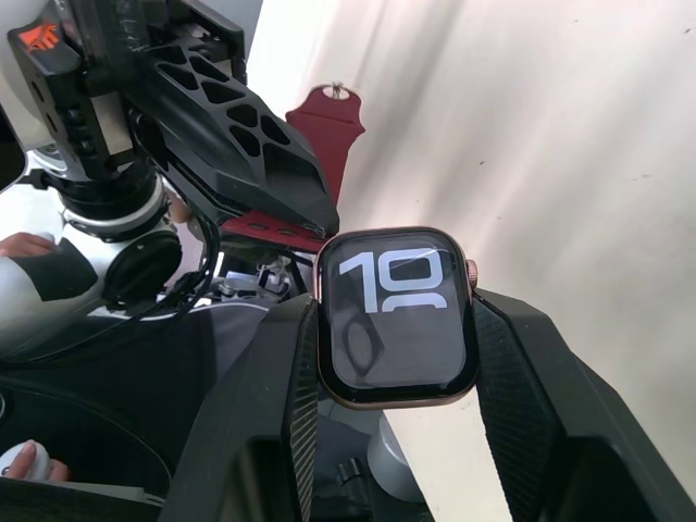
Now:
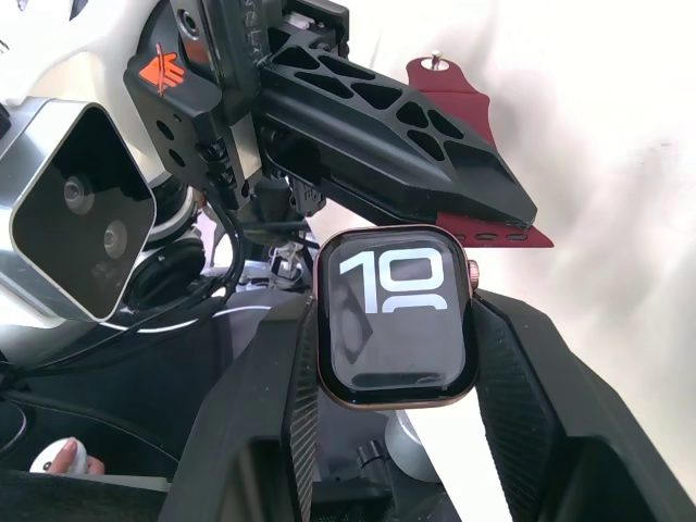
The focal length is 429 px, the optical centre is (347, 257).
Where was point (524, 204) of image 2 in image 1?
moved
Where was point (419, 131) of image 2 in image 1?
moved
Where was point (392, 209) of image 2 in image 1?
moved
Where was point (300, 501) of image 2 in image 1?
on the gripper
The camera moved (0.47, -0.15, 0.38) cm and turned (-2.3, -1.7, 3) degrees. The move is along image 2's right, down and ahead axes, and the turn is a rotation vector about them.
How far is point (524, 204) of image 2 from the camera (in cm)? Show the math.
Same point in image 1: it moved, so can't triangulate
Depth by eye ≈ 10.9 cm
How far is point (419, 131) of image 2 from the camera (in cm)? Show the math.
Same point in image 1: it moved, so can't triangulate
Depth by eye ≈ 10.1 cm
